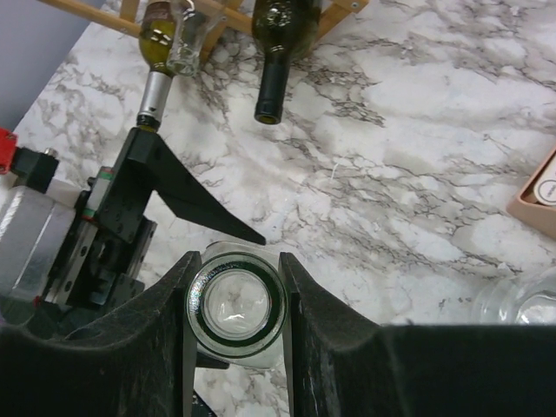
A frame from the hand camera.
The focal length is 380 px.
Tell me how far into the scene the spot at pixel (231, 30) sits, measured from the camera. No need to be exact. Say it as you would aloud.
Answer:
twenty-one inches
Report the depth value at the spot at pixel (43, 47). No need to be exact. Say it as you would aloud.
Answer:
twenty-five inches
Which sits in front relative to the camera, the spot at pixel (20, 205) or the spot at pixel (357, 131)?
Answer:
the spot at pixel (20, 205)
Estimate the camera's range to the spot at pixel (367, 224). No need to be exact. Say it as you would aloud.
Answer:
sixteen inches
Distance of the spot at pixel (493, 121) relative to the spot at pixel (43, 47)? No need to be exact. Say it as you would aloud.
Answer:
twenty-eight inches
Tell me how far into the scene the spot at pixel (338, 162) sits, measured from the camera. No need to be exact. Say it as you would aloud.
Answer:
eighteen inches
